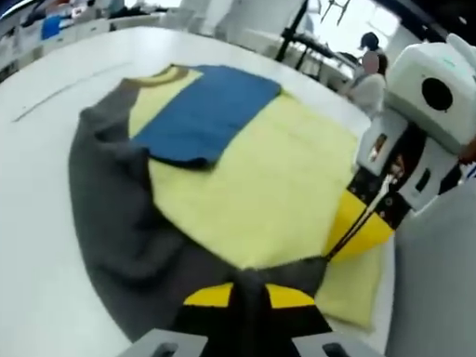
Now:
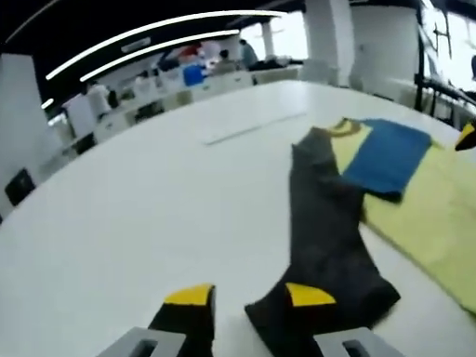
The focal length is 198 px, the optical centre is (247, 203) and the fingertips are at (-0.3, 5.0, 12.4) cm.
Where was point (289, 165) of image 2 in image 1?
[73, 137]
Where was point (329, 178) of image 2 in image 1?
[109, 147]
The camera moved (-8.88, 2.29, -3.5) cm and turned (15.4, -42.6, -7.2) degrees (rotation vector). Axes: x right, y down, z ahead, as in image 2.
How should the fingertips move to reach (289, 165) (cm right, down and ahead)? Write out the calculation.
Same point in image 1: (73, 137)
Lens distortion: too large to triangulate
Depth by eye: about 28.3 cm
Right of the camera: about 6.2 cm
Down from the camera: about -5.5 cm
Offset = (right, down, depth) - fingertips = (6.2, -5.5, 28.3) - (-0.3, 5.0, 12.4) = (6.5, -10.5, 15.9) cm
Between the fingers? no
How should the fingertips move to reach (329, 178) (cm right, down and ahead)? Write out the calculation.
Same point in image 1: (109, 147)
Lens distortion: too large to triangulate
Depth by eye: about 22.9 cm
Right of the camera: about 10.2 cm
Down from the camera: about -3.1 cm
Offset = (right, down, depth) - fingertips = (10.2, -3.1, 22.9) - (-0.3, 5.0, 12.4) = (10.5, -8.1, 10.5) cm
Between the fingers? no
